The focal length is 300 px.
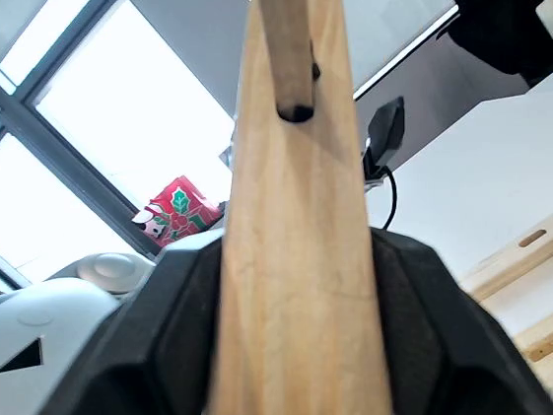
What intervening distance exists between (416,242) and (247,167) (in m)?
0.05

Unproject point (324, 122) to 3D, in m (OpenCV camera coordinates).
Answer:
(0.015, -0.026, 0.093)

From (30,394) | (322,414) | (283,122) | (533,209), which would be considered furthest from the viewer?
(533,209)

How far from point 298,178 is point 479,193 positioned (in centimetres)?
53.2

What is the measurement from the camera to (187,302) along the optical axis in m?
0.06

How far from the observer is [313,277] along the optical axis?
0.07 m

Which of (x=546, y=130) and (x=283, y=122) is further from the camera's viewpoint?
(x=546, y=130)

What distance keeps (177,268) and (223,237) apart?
18mm

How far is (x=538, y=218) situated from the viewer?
0.36 meters

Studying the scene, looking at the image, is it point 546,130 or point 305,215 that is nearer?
point 305,215

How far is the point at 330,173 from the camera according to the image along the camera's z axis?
0.09 m

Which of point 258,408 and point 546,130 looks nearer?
point 258,408

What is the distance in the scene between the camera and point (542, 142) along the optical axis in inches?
19.34

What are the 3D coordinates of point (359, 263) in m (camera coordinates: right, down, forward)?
(0.022, 0.015, 0.076)

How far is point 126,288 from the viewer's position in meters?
0.28

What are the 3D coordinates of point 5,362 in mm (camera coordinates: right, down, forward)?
(-148, 85, 162)

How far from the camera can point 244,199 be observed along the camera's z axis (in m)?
0.09

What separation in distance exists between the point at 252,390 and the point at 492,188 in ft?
1.83

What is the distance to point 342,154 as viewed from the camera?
0.294 ft

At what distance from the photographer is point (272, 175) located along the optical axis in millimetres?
87

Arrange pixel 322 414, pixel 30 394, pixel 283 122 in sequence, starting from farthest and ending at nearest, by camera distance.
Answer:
pixel 30 394, pixel 283 122, pixel 322 414
